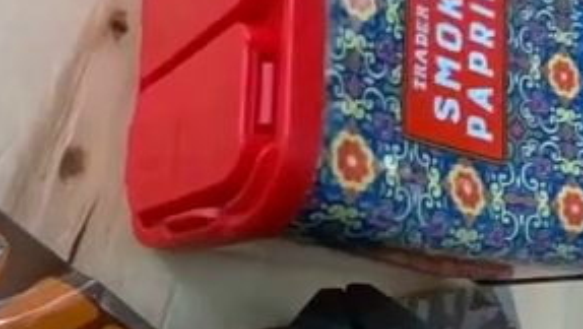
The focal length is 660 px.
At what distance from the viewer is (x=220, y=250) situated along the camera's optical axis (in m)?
0.12

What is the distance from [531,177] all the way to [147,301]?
2.54 inches

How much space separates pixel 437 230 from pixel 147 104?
0.05m

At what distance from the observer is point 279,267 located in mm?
123

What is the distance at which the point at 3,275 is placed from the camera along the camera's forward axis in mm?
94

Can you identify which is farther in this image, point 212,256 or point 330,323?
point 212,256

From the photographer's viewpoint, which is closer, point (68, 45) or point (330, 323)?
point (330, 323)

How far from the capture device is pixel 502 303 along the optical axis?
15.6cm

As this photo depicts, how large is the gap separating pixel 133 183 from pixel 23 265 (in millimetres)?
21

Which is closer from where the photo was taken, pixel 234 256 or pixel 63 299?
pixel 63 299

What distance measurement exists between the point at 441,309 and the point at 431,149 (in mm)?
62

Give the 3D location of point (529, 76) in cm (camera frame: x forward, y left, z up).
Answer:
(10.7, -3.8, 1.4)

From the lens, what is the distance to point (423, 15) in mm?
97

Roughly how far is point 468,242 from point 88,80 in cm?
6.6

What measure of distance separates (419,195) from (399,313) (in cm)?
1.6

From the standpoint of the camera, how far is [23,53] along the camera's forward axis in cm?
10.4

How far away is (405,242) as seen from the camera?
91mm

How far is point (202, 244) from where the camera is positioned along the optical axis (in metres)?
0.10

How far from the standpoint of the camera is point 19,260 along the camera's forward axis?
96 mm

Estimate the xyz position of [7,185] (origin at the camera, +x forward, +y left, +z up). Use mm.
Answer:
(98, 43, -3)

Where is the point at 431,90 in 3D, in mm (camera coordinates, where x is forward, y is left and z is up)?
(95, -20, 10)
